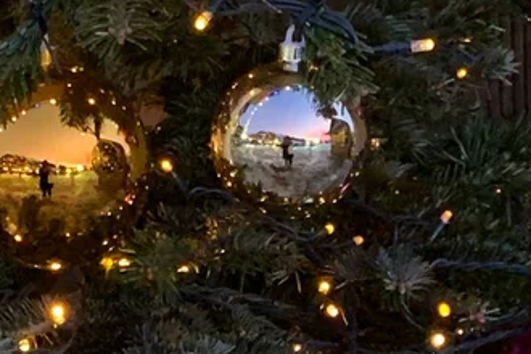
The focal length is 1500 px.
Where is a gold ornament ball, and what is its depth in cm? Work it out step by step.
Pixel: (287, 137)
Endpoints: (219, 113), (354, 160)
Size in pixels = √((354 - 219)² + (160 - 113)²) = 143 px
Real size ≈ 7.5 cm
Depth = focal length × real size / size in pixels = 1500 × 7.5 / 143 = 78.7 cm
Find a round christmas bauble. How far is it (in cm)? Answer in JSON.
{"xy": [50, 172], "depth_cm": 78.5}
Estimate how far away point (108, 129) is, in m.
0.79
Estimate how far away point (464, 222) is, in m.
0.91
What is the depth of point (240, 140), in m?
0.79
